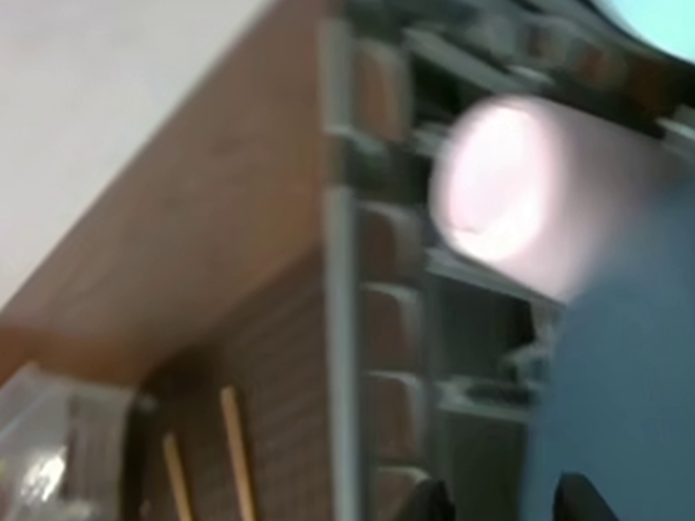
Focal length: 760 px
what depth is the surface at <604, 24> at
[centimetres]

Close to 34.5 centimetres.

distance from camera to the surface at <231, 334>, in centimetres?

I'd say 60.3 centimetres.

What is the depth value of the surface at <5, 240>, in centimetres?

Maybe 104.5 centimetres.

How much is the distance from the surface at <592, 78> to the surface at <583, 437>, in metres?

I'd say 0.222 metres.

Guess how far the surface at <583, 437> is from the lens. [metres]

I'd estimate 0.183 metres.

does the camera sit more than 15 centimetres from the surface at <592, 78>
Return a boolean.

true

